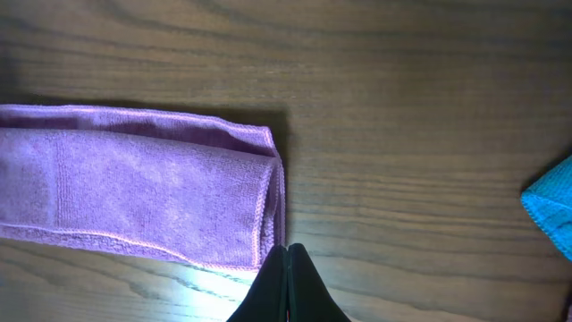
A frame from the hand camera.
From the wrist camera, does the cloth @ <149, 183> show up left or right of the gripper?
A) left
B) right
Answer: A)
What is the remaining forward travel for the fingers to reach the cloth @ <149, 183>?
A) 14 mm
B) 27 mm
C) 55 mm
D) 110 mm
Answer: D)
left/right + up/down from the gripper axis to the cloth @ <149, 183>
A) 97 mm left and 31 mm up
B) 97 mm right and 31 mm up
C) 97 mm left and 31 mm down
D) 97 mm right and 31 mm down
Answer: C)
